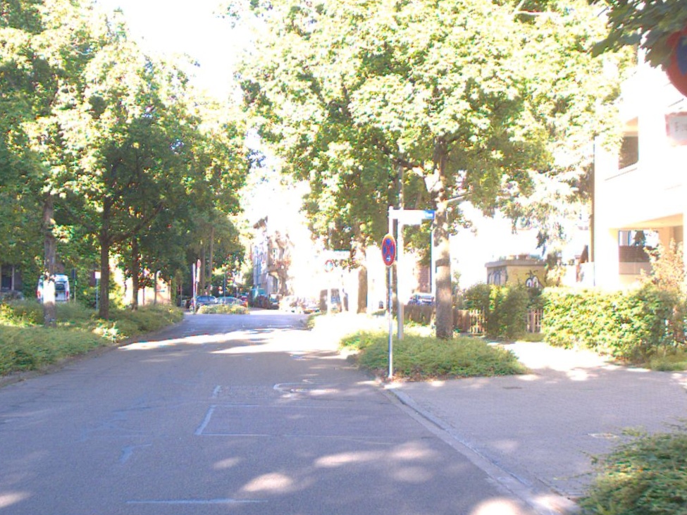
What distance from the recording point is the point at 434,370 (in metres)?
22.0

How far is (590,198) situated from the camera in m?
47.9

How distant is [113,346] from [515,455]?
25.9m

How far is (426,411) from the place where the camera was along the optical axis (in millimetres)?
16215

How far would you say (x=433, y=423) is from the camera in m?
14.7

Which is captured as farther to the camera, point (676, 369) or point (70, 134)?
point (70, 134)

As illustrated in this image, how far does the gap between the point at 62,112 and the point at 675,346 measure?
1926 centimetres

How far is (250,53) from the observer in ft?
72.0

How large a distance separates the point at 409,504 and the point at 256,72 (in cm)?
1419

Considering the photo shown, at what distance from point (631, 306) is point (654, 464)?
17.1m

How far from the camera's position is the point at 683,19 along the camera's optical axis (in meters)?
6.93

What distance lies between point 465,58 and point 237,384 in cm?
678

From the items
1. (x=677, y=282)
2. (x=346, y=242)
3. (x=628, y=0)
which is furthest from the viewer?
(x=346, y=242)

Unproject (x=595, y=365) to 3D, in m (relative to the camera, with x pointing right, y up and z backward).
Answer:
(5.16, -2.11, -23.60)

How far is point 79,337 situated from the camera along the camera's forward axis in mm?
31029

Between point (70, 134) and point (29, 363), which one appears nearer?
point (29, 363)

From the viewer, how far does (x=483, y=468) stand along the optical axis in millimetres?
10549

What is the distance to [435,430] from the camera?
45.2 ft

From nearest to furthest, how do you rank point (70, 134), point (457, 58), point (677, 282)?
1. point (457, 58)
2. point (677, 282)
3. point (70, 134)

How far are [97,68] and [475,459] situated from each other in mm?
23054

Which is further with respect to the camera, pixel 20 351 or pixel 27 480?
pixel 20 351

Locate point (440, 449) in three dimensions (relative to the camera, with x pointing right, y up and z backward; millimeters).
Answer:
(1001, -1896, -11781)

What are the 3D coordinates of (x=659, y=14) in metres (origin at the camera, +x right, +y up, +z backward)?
(1.85, 1.36, -6.83)
